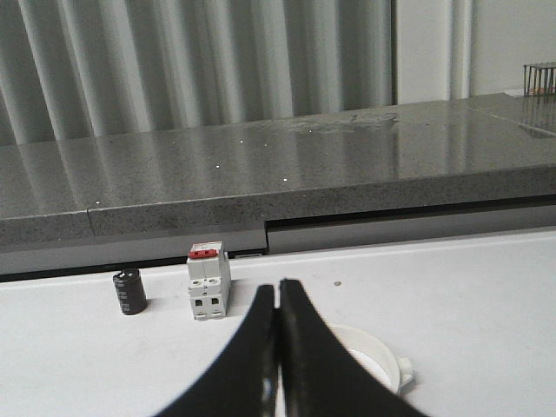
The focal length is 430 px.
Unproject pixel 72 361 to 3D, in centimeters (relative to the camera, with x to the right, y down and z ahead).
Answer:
(-20.3, 16.4, 43.3)

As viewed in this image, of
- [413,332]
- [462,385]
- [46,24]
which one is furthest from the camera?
[46,24]

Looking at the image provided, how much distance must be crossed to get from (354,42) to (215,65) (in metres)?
0.35

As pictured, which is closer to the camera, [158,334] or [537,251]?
[158,334]

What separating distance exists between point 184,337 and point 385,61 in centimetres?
85.6

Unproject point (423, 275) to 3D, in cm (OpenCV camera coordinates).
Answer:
(17.6, 9.2, 51.2)

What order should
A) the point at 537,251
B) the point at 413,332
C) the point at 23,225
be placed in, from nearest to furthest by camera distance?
1. the point at 413,332
2. the point at 537,251
3. the point at 23,225

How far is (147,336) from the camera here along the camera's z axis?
45.9 cm

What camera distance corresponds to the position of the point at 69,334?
0.48 meters

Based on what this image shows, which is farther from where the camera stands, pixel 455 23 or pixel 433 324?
pixel 455 23

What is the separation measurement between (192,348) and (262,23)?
0.81 m

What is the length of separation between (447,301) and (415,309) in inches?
1.51

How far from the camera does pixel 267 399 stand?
6.5 centimetres

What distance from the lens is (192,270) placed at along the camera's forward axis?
1.550 feet

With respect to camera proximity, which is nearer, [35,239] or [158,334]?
[158,334]

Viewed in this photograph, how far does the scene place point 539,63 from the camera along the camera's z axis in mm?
1092

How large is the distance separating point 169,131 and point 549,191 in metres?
0.82

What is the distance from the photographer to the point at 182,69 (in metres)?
1.04

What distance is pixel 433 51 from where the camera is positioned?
1063mm

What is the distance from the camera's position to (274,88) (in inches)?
41.64

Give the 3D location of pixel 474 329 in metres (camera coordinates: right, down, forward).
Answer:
(0.190, 0.125, 0.412)

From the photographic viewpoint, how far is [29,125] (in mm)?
1091

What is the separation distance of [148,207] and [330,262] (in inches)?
9.86
